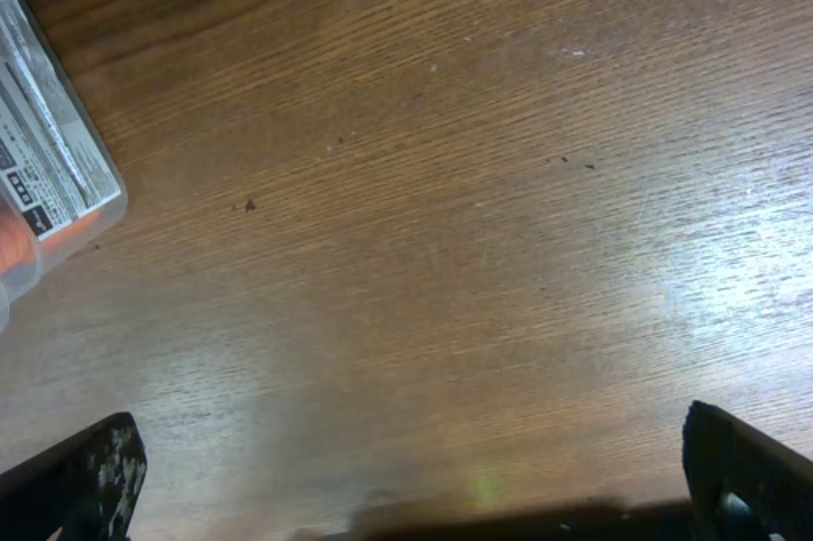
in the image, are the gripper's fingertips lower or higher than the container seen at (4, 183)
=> lower
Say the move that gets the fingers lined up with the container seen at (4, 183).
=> 13.5 cm left, 1.9 cm up
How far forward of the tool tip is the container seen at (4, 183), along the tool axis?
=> 9.9 cm
